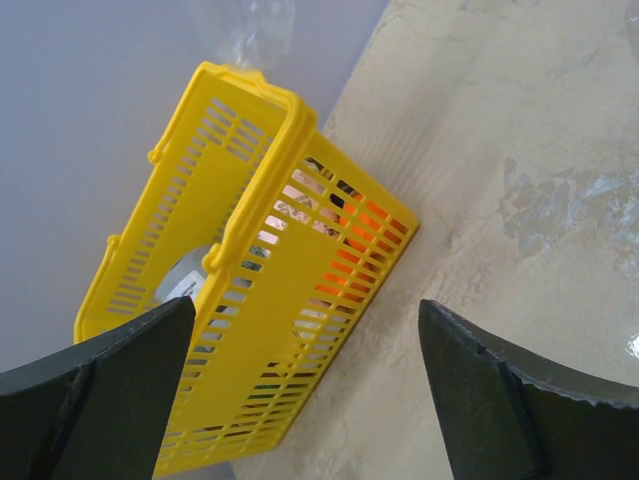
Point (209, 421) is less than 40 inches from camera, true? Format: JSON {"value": true}
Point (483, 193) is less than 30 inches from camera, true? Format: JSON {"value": true}
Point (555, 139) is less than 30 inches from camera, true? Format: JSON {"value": true}
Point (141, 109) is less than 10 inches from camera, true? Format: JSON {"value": false}
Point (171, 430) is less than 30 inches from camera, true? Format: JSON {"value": true}
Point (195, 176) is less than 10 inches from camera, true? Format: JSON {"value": false}
